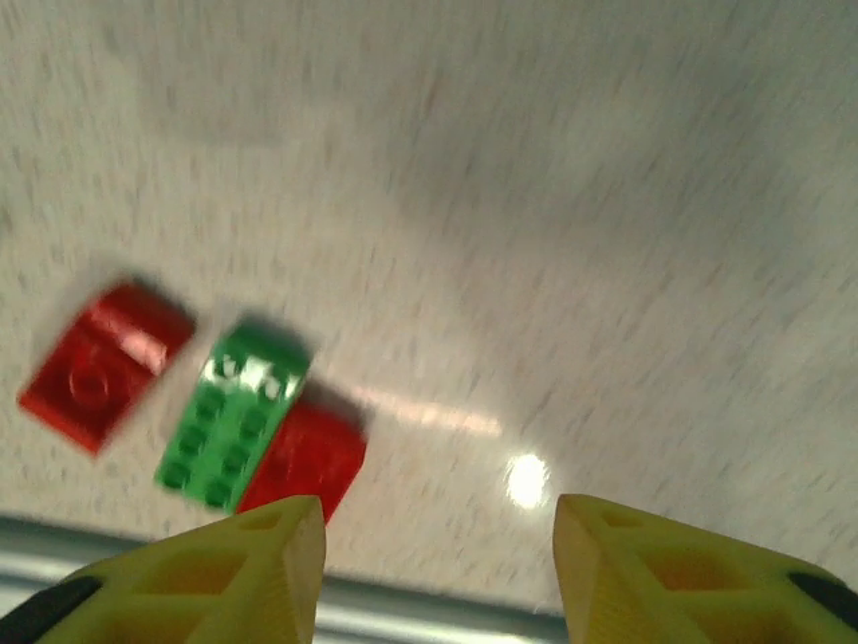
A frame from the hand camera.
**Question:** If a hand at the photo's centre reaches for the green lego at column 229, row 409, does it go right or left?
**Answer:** left

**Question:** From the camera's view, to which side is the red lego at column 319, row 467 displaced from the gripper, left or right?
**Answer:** left

